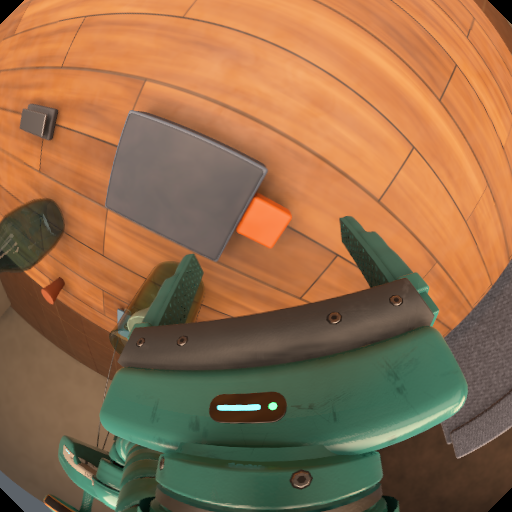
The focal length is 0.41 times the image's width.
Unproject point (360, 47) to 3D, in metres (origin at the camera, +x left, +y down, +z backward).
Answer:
(-0.115, -0.230, -0.124)

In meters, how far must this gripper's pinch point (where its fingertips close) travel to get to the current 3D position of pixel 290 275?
0.14

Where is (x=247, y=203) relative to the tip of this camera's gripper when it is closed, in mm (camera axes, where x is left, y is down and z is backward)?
(16, -45, -47)

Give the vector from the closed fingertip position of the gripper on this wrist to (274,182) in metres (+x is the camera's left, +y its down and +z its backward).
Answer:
(-0.012, -0.074, -0.067)

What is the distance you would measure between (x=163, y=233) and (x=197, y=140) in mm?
108

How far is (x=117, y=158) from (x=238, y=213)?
148 mm

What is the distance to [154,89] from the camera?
0.16 m

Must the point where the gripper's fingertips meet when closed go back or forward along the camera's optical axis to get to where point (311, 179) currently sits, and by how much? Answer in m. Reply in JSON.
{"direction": "forward", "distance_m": 0.063}

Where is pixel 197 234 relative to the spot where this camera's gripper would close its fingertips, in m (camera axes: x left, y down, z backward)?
(0.071, -0.016, -0.065)

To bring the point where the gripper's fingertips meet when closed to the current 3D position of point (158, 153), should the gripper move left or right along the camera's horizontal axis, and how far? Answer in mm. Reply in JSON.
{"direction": "left", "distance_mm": 104}

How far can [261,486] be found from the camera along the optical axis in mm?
19

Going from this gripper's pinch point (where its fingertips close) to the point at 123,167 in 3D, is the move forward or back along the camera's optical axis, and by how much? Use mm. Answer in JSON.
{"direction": "forward", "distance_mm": 24}

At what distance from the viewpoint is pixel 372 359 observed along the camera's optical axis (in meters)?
0.04

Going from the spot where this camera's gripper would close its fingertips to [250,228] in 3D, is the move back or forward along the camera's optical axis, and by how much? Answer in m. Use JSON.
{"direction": "forward", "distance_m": 0.061}

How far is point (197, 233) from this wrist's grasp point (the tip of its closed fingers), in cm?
9.7

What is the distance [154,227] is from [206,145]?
10.8 cm

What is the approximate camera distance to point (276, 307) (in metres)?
0.32

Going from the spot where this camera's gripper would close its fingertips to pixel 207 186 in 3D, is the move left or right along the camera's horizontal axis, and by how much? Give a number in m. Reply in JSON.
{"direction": "left", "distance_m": 0.055}

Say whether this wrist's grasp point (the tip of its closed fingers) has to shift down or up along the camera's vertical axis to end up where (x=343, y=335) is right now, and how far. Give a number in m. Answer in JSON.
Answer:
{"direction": "down", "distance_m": 0.028}

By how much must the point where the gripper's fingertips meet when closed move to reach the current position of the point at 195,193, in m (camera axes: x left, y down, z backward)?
(0.068, -0.055, -0.041)
